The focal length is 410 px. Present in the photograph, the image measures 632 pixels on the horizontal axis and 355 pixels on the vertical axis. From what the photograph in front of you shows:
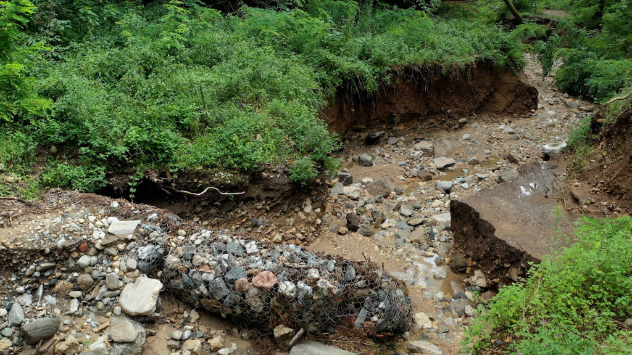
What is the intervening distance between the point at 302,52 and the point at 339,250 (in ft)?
13.3

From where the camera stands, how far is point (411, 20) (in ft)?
31.8

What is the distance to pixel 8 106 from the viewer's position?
13.5 ft

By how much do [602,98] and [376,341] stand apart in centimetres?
872

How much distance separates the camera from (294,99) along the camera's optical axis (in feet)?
19.9

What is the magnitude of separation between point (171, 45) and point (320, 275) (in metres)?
4.50

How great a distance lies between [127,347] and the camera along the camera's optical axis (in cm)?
304

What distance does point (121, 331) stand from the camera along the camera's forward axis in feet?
10.1

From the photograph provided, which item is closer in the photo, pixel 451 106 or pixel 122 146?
pixel 122 146

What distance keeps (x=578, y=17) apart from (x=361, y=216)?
40.6 feet

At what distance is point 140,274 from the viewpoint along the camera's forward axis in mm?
3506

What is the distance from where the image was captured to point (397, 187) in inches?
283

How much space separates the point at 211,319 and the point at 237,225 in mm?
1561

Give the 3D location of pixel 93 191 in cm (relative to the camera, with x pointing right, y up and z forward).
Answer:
(-235, -15, 429)

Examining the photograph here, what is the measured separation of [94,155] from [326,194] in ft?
9.89

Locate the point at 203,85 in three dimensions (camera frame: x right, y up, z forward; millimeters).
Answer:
(-1514, 1247, 5480)

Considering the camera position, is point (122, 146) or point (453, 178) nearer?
point (122, 146)

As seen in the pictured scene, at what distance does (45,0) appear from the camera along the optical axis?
607 cm

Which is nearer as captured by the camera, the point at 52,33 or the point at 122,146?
the point at 122,146

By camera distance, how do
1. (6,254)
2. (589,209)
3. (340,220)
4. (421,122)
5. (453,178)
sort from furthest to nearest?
1. (421,122)
2. (453,178)
3. (340,220)
4. (589,209)
5. (6,254)

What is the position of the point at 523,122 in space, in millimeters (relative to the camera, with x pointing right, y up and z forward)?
(4974, 1323, 9711)

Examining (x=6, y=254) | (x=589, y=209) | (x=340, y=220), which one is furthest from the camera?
(x=340, y=220)

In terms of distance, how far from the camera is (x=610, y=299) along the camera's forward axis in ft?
9.96
